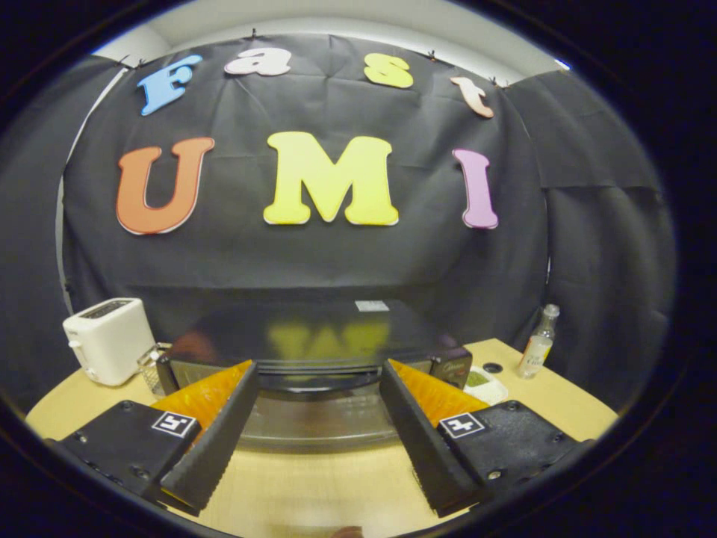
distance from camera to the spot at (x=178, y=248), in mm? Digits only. 453
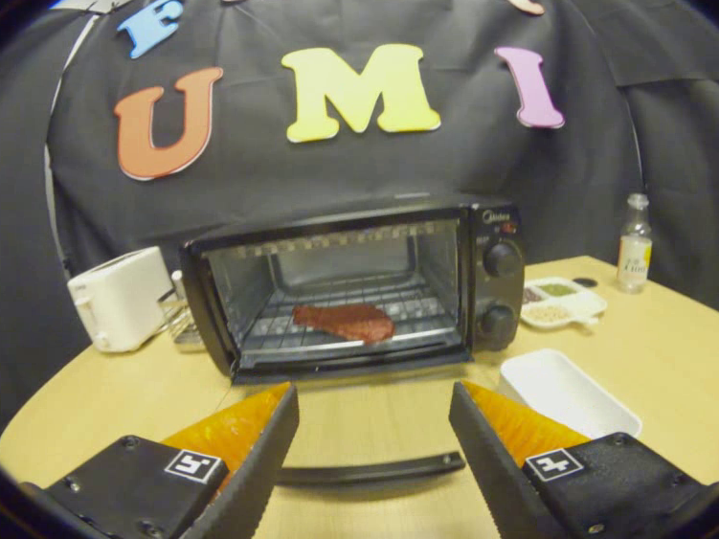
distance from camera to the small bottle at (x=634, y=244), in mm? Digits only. 362
